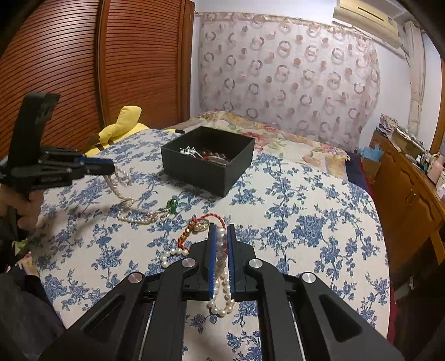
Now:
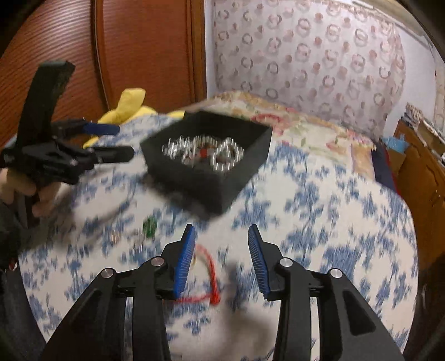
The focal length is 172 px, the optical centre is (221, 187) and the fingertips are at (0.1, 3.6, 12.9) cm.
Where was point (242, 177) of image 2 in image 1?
[236, 171]
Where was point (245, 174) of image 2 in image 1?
[238, 170]
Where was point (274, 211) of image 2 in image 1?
[259, 195]
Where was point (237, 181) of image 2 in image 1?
[233, 173]
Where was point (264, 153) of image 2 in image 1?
[249, 159]
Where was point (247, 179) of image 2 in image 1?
[238, 176]
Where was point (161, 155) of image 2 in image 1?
[180, 155]
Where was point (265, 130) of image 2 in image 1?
[250, 141]
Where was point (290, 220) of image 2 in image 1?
[270, 200]
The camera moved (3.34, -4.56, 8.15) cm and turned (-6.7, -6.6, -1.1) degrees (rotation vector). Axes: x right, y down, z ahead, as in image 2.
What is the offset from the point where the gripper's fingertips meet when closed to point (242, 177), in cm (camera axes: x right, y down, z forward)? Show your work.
Match in image 1: (236, 171)
Lens distortion: small
Corrected for the turn = (236, 171) rotated by (6.7, 6.6, 1.1) degrees = (257, 150)
Disparity in y = 150 − 177 = -27 px
Pixels from centre = 150 − 187 = -37 px
Depth = (focal length × move down − pixels from centre × move ahead) / disparity = (172 × (-4.56) − (-37) × 8.15) / (-27) = (-784.32 − (-301.55)) / (-27) = -482.77 / (-27) = 17.9 cm
Right of the camera = (x − centre x) × depth / focal length = (242 − 221) × 17.9 / 172 = 2.2 cm
Down from the camera = (y − centre y) × depth / focal length = (177 − 187) × 17.9 / 172 = -1.0 cm
From the fingertips = (right, down, depth) − fingertips = (2.2, -1.0, 17.9) − (0.1, 3.6, 12.9) = (2.1, -4.6, 5.0) cm
Would the fingertips close on that exact spot? no
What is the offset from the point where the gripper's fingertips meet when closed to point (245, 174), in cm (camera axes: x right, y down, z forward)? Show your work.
Match in image 1: (238, 170)
Lens distortion: small
Corrected for the turn = (238, 170) rotated by (6.7, 6.6, 1.1) degrees = (259, 149)
Disparity in y = 149 − 174 = -25 px
Pixels from centre = 149 − 187 = -38 px
Depth = (focal length × move down − pixels from centre × move ahead) / disparity = (172 × (-4.56) − (-38) × 8.15) / (-25) = (-784.32 − (-309.7)) / (-25) = -474.62 / (-25) = 19.0 cm
Right of the camera = (x − centre x) × depth / focal length = (245 − 221) × 19.0 / 172 = 2.7 cm
Down from the camera = (y − centre y) × depth / focal length = (174 − 187) × 19.0 / 172 = -1.4 cm
From the fingertips = (right, down, depth) − fingertips = (2.7, -1.4, 19.0) − (0.1, 3.6, 12.9) = (2.6, -5.0, 6.1) cm
Would the fingertips close on that exact spot? no
